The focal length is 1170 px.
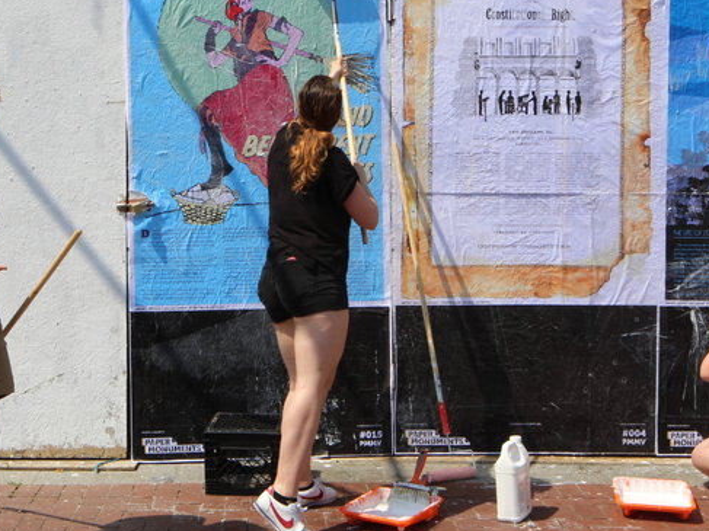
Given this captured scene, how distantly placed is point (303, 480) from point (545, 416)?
1.54 metres

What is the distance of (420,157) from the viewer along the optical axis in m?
5.91

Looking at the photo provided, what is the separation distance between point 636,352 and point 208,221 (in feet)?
7.38

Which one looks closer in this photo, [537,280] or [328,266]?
[328,266]

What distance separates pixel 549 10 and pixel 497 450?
2.22m

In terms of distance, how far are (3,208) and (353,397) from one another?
2003 millimetres

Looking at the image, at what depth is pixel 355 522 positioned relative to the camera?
513 cm

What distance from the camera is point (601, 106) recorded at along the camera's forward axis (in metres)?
5.97

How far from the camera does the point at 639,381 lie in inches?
240

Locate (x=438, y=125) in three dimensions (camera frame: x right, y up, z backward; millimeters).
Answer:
(419, 702, -5900)

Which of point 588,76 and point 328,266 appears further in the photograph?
point 588,76

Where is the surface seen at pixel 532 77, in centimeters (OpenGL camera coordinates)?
(88, 94, -593)

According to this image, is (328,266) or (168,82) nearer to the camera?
(328,266)

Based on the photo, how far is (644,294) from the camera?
6064 mm

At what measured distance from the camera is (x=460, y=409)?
6.04 m

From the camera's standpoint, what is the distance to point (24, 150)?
5691 mm

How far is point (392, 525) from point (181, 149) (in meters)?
2.10

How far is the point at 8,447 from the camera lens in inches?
229

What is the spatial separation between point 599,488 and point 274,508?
1747mm

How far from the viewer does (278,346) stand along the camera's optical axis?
563cm

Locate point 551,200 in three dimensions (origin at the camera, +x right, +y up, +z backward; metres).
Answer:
(0.98, 0.33, -5.99)
